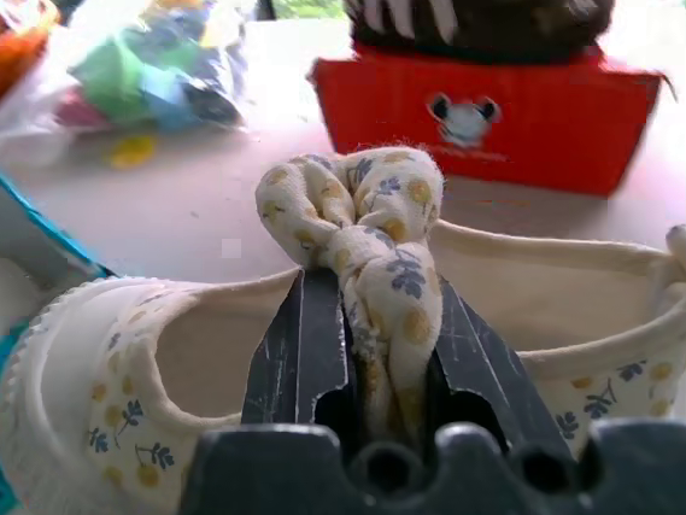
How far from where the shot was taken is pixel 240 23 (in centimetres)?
42.9

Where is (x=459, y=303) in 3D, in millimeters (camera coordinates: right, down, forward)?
(20, 8, 80)

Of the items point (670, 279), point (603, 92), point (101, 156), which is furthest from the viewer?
point (101, 156)

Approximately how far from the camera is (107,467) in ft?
0.42

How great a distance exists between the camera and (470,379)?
2.50 inches

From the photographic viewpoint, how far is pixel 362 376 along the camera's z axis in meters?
0.07

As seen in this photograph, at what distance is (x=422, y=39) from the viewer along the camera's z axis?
274 mm

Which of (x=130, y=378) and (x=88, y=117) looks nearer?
(x=130, y=378)

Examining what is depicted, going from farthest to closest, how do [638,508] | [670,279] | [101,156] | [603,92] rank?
[101,156]
[603,92]
[670,279]
[638,508]

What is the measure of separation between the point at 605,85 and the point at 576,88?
0.01 meters

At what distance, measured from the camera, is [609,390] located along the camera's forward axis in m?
0.11

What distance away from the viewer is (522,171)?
0.934 ft

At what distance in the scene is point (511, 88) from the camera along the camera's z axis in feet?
0.86

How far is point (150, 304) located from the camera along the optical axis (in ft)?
0.47

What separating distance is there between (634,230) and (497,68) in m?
0.11

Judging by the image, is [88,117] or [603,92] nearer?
[603,92]

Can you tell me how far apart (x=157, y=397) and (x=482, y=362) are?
0.304 ft

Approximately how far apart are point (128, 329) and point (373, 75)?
8.68 inches

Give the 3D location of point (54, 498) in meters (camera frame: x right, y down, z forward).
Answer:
(-0.078, 0.065, 0.125)

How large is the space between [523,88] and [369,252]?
0.22 m

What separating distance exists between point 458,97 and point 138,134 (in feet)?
0.85

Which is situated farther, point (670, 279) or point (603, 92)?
point (603, 92)

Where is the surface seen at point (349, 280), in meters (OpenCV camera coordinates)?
(0.001, 0.004, 0.078)
